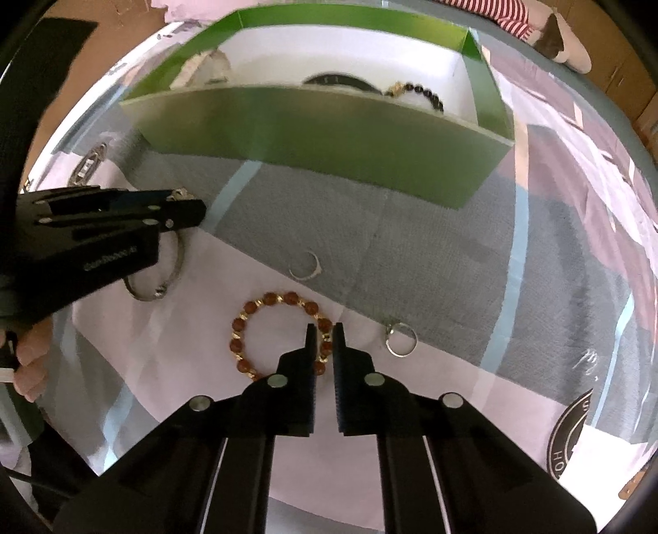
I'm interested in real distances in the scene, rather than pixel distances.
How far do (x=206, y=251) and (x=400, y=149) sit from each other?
135 mm

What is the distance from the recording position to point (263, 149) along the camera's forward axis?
158 millimetres

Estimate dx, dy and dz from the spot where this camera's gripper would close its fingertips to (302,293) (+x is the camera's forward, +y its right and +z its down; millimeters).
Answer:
(16, -14, -21)

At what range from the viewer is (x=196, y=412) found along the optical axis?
62 mm

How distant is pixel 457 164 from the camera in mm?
118

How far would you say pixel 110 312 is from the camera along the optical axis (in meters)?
0.14

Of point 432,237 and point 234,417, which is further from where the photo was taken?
point 432,237

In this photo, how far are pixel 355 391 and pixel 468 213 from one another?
14.4 centimetres

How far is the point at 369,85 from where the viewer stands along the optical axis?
13.5 centimetres

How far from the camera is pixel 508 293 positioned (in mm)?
138

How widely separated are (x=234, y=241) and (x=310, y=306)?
0.216ft

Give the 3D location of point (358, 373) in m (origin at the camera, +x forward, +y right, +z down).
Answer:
(0.086, 0.012, 0.038)

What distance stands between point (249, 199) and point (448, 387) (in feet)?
0.58

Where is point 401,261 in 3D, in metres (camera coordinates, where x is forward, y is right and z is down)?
(0.149, 0.047, -0.004)

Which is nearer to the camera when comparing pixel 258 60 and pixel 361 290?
pixel 361 290

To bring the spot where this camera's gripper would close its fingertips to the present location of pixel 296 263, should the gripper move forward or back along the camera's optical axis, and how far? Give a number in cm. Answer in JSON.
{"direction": "forward", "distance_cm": 2.2}

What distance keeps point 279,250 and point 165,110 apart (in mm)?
135

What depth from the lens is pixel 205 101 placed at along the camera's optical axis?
11.7cm

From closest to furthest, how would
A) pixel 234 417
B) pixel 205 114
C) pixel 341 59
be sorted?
pixel 234 417, pixel 205 114, pixel 341 59

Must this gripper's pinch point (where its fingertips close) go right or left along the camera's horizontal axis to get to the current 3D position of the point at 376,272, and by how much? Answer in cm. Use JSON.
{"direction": "right", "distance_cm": 2.9}

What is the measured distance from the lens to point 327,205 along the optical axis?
0.16 m

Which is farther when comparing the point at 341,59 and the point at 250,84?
the point at 341,59

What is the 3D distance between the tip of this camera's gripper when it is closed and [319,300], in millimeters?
24

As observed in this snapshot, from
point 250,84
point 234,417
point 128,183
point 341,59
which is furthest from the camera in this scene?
point 341,59

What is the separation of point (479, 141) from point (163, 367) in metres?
0.23

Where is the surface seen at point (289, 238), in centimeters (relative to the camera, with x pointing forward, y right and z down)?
(15.6, -2.2, -1.8)

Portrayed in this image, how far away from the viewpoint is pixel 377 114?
0.347 ft
